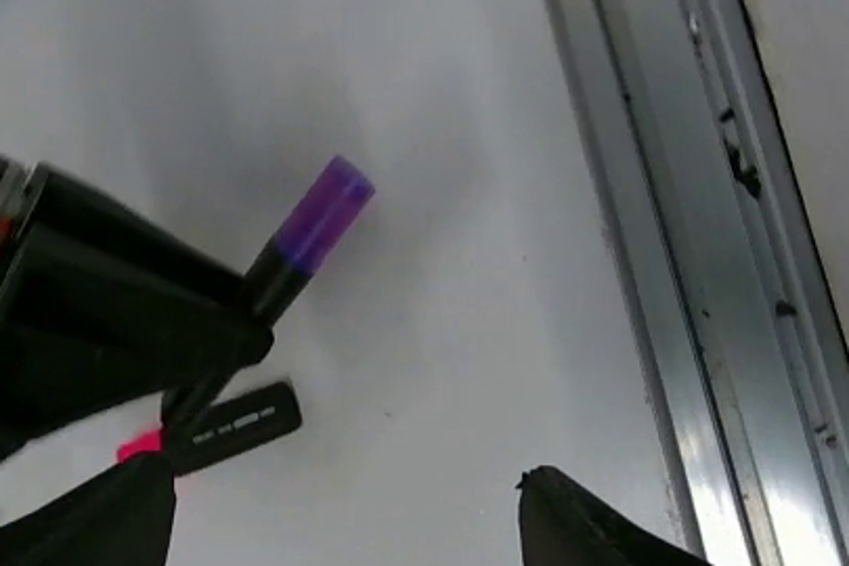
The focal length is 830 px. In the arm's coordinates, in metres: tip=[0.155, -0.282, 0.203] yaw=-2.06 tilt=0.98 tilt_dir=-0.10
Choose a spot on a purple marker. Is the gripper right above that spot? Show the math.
Purple marker: at (336, 200)
Spot straight below the gripper: (606, 431)
Offset right in the image ~ -0.062 m
Offset up in the image ~ 0.077 m
Image right, in the arm's axes = (cos(yaw), sin(yaw)) = (cos(-2.06), sin(-2.06)) = (-0.470, -0.883)
Image up, in the arm's axes = (-sin(yaw), cos(yaw)) = (0.883, -0.470)
Move = offset right * image right + offset up * image up = -0.062 * (-0.470, -0.883) + 0.077 * (0.883, -0.470) = (0.097, 0.019) m
Goal = tip + move = (0.155, -0.282) + (0.097, 0.019) = (0.252, -0.263) m
Length of the move = sqrt(0.097**2 + 0.019**2) = 0.099 m
Lined up (within 0.02 m)? 0.099 >= 0.02, so no
